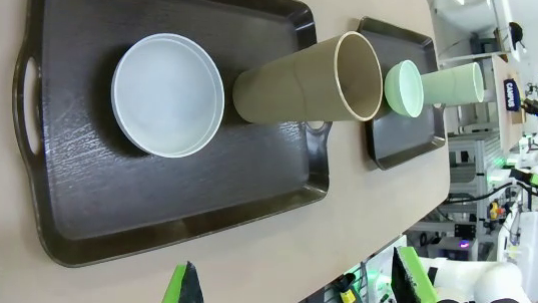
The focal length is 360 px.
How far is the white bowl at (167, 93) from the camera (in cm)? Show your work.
Actual size ≈ 12.7 cm
Edges: (167, 33), (167, 157)
Apparent size = 157 − 33 = 124 px
Distance from the camera = focal length × actual size ÷ apparent size = 360 × 12.7 ÷ 124 = 36.9 cm
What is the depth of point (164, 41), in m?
0.36
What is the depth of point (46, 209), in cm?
27.7
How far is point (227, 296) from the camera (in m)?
0.43
